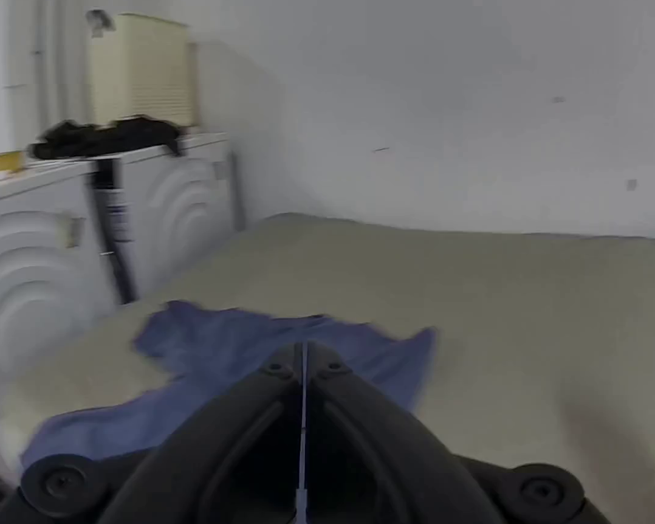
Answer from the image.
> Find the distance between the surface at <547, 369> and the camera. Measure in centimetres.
51.7 centimetres
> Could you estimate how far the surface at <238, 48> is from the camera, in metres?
1.187 metres
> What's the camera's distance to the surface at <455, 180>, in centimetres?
114.4 centimetres
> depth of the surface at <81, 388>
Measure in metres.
0.489 metres
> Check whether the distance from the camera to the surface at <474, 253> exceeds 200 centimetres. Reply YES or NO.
NO
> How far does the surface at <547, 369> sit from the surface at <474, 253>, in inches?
20.8 inches
